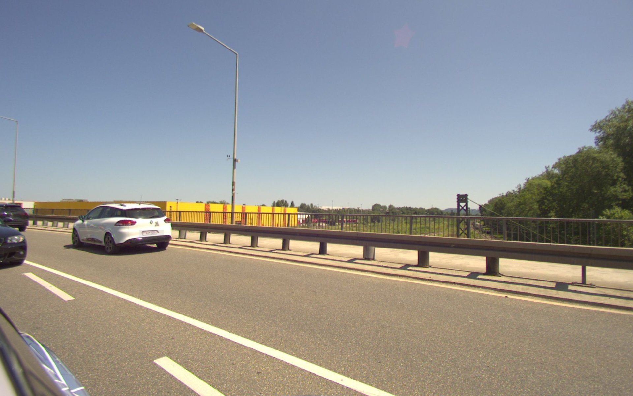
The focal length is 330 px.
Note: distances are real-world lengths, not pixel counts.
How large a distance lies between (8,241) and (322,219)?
8.49m

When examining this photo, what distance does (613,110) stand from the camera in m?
74.5

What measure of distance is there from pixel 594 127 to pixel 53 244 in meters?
95.9

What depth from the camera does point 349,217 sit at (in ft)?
36.9

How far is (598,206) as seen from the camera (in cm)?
6720

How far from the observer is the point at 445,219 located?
9.39 meters

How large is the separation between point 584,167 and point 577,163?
4.23 ft

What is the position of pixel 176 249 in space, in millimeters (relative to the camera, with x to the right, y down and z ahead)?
(-4284, 1609, 10420)

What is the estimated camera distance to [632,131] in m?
63.7

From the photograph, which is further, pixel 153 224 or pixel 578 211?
pixel 578 211

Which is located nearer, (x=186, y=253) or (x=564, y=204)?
(x=186, y=253)

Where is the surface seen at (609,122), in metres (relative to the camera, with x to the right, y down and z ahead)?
(63.89, -15.40, 70.49)

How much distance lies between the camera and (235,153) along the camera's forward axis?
15.6 meters

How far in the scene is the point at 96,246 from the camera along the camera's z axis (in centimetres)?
1044

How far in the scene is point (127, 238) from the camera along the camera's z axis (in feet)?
28.9

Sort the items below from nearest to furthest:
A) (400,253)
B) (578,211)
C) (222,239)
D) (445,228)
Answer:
1. (400,253)
2. (445,228)
3. (222,239)
4. (578,211)

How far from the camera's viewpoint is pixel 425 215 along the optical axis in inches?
380

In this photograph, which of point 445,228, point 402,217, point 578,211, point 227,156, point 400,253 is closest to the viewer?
point 400,253

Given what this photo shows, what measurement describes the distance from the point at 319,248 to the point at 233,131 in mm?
7981

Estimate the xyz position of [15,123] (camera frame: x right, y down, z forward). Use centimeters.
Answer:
(-2594, -628, 2886)

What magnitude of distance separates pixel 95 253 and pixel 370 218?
8.44 metres

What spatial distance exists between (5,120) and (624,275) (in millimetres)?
39821

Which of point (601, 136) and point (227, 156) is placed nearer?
point (227, 156)
